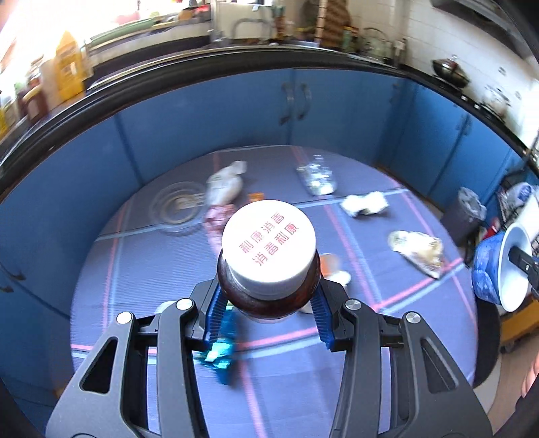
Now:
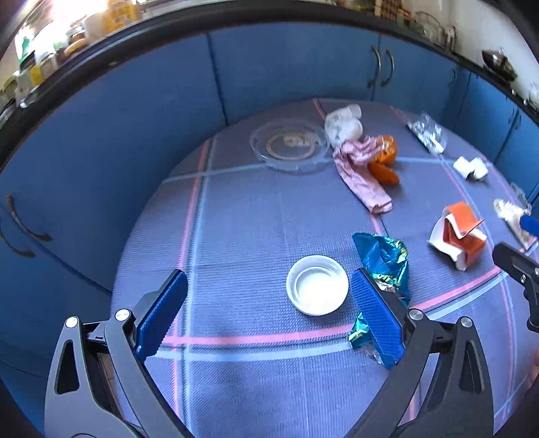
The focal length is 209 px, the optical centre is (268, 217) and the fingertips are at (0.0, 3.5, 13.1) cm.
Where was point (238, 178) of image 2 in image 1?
[141, 239]
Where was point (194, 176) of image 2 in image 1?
[113, 237]
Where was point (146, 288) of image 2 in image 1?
[87, 318]
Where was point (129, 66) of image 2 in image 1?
[63, 149]
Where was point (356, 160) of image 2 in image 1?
[215, 224]
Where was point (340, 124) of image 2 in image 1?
[218, 185]
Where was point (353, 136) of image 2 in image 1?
[226, 197]
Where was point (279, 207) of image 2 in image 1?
[164, 263]
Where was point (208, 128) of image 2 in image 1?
[126, 190]
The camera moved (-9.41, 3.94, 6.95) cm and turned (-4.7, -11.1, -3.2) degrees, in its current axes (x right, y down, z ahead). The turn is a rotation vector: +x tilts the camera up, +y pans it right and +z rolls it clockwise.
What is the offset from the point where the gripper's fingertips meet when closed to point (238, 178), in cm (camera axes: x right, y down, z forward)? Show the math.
Same point in image 1: (141, 239)
Lens distortion: too large to triangulate
Depth: about 20.5 cm
Right of the camera = (x - centre x) * depth / focal length = (238 - 268) * 20.5 / 209 = -2.9 cm
Down from the camera = (y - centre y) * depth / focal length = (178 - 217) * 20.5 / 209 = -3.8 cm
From the fingertips = (right, down, depth) - fingertips = (-2.9, -3.8, 20.5) - (0.0, 3.5, 13.1) = (-2.9, -7.3, 7.4) cm
Between the fingers? no
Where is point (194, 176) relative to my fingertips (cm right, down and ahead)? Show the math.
Same point in image 1: (113, 237)
Lens distortion: too large to triangulate
Depth: about 21.3 cm
Right of the camera: about -8.1 cm
Down from the camera: about -4.4 cm
From the fingertips = (right, down, depth) - fingertips = (-8.1, -4.4, 21.3) - (0.0, 3.5, 13.1) = (-8.1, -7.9, 8.2) cm
Between the fingers? no
